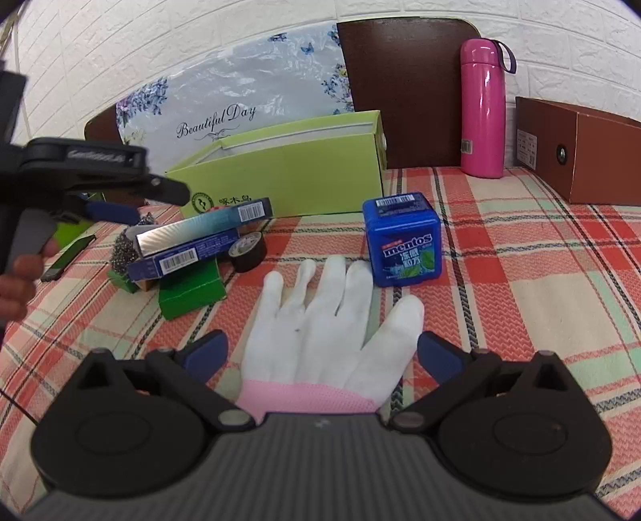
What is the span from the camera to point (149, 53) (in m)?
0.418

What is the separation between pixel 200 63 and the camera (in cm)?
40.8

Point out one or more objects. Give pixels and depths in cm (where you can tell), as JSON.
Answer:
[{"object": "open brown box", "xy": [581, 148]}, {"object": "pink cuff", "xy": [306, 398], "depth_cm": 15.2}, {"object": "small green box", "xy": [192, 293], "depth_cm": 23.8}, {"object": "blue carton", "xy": [180, 257], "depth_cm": 23.8}, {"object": "pink bottle", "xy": [481, 108], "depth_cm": 31.6}, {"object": "red plaid cloth", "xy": [541, 301], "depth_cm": 17.9}]

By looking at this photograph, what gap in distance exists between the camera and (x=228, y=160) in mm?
328

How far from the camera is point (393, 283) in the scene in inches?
8.99

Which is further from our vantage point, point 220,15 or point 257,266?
point 220,15

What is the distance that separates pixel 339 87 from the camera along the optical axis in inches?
15.75

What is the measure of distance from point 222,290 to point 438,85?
0.404 meters

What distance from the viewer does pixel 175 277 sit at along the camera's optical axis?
10.01 inches

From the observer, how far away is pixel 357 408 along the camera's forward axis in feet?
0.464

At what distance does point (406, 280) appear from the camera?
0.226m

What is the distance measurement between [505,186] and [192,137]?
52.1 centimetres

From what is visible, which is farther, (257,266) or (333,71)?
(333,71)

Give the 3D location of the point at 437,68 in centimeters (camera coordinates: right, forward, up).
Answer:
(17.1, 35.1, 28.1)

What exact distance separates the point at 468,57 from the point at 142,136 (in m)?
0.602

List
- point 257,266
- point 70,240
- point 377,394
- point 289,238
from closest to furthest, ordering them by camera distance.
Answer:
point 377,394
point 257,266
point 289,238
point 70,240

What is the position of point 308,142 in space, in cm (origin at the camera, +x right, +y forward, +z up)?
(-1.4, 29.7, 12.3)

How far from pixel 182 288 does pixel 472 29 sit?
0.509 meters
